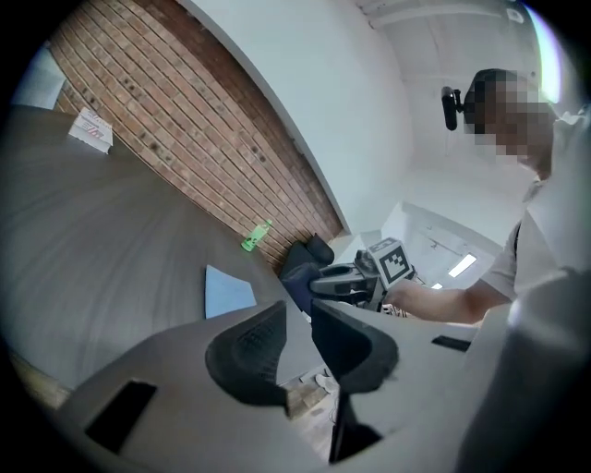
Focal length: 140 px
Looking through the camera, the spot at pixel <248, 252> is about 72 centimetres away.
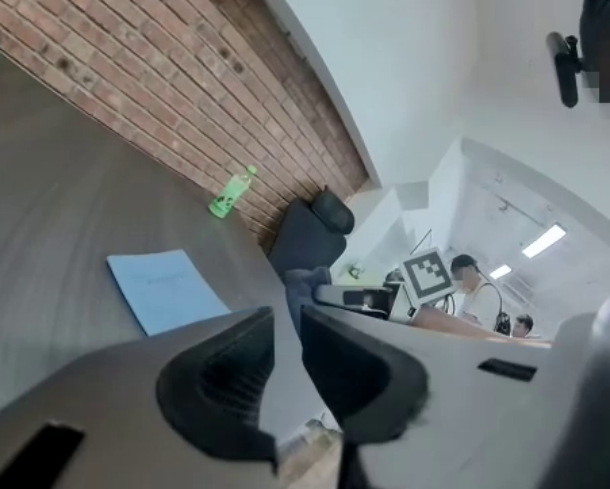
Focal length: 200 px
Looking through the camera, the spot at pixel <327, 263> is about 127 centimetres away.
